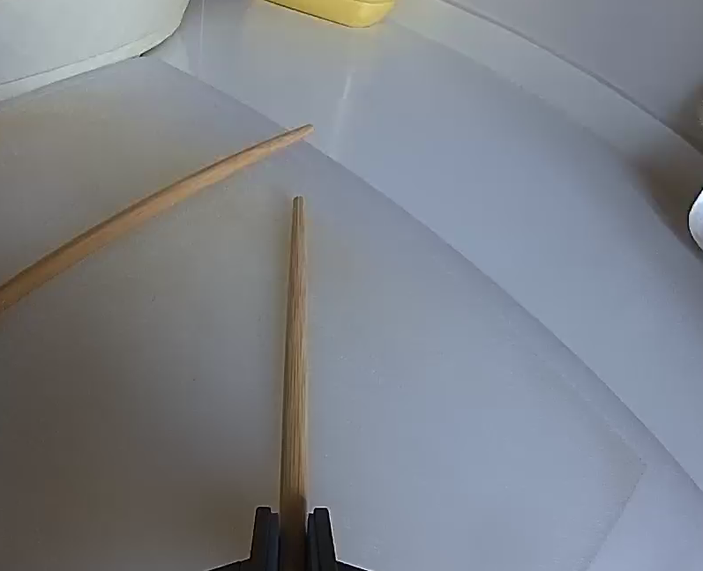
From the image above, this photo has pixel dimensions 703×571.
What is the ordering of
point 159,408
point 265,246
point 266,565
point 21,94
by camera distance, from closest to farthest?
point 266,565 < point 159,408 < point 265,246 < point 21,94

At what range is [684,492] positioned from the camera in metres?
0.158

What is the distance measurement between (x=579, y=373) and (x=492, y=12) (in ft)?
1.125

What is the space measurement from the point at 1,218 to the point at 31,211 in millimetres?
13

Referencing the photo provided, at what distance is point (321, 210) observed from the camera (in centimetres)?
21.0

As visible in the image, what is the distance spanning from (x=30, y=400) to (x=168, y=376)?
4.1cm

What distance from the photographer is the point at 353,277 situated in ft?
0.614

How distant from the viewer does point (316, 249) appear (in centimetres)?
19.3

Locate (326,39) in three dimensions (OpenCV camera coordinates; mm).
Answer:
(-14, -189, 382)

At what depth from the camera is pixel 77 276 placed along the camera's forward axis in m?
0.164

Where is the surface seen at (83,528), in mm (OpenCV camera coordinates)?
(-64, 56, 109)

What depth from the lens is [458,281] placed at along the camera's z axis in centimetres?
19.9

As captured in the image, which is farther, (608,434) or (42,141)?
(42,141)

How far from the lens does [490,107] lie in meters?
0.349

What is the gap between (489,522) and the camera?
135 mm

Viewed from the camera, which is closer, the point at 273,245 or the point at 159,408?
the point at 159,408

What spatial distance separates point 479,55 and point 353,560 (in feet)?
1.345

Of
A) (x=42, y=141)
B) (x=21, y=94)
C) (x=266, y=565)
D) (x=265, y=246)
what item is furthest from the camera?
(x=21, y=94)

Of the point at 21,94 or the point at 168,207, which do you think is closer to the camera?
the point at 168,207

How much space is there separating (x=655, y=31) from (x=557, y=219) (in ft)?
0.677

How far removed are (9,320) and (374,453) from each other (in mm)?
119

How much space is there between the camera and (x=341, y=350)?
6.45 inches

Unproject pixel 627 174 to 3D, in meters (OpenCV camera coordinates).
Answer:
(0.191, -0.085, 0.340)
